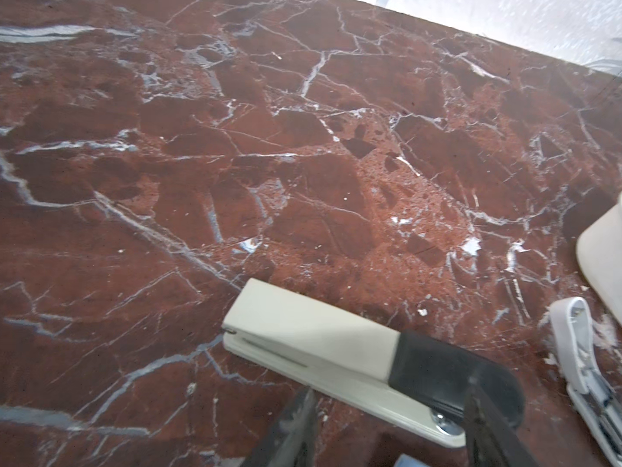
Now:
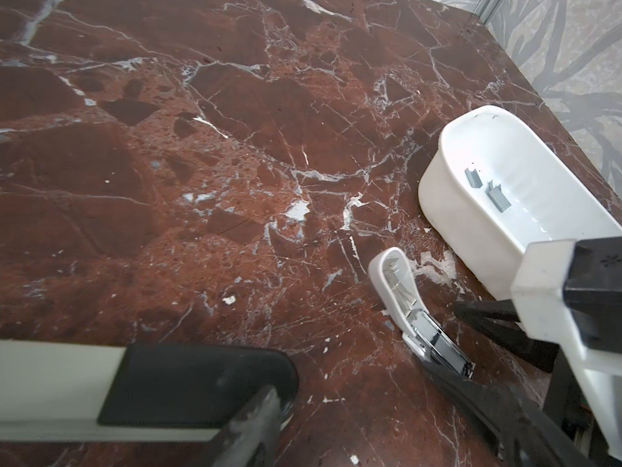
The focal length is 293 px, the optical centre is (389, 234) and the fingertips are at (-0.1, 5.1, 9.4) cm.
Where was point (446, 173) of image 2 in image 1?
out of view
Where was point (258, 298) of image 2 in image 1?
[443, 317]
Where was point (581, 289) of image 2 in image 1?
out of view
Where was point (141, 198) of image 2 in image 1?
[365, 215]
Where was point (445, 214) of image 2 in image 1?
[615, 277]
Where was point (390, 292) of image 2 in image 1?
[572, 342]
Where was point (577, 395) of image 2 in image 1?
out of view
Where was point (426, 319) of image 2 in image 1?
[596, 380]
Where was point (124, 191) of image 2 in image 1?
[355, 208]
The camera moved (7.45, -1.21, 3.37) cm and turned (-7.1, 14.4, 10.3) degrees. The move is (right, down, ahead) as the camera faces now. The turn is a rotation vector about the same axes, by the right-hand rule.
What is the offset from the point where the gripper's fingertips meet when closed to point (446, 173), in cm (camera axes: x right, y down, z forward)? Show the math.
Same point in image 1: out of view, so can't triangulate
Depth ≈ 23.3 cm
Right of the camera ≈ 4.6 cm
Down from the camera ≈ -4.6 cm
From the fingertips = (right, down, depth) - fingertips = (4.6, -4.6, 23.3) - (-0.1, 5.1, 9.4) = (4.7, -9.7, 13.9) cm
Between the fingers? no
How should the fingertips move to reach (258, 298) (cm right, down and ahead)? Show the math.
Same point in image 1: (443, 317)
Lens distortion: small
With the camera's turn undone = (443, 317) rotated by (7.1, -14.4, -10.3) degrees = (379, 274)
Parallax in x = 379 - 258 = 121 px
Pixels from centre = 379 - 389 = -10 px
Depth = (focal length · move right - pixels from centre · move ahead) / parallax = (293 · 7.45 - (-10) · 3.37) / 121 = (2182.85 - (-33.7)) / 121 = 2216.55 / 121 = 18.3 cm
Right of the camera ≈ -8.2 cm
Down from the camera ≈ 3.7 cm
From the fingertips = (right, down, depth) - fingertips = (-8.2, 3.7, 18.3) - (-0.1, 5.1, 9.4) = (-8.1, -1.4, 8.9) cm
Between the fingers? no
